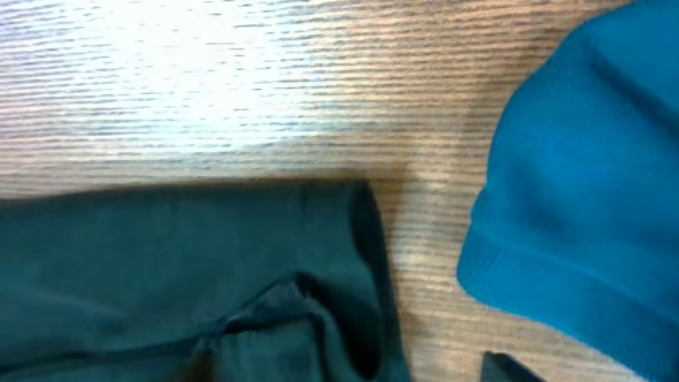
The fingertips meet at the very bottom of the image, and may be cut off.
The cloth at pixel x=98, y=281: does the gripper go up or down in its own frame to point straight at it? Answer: Down
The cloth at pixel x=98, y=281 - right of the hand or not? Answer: No
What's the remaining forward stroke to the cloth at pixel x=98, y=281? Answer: 0.077m
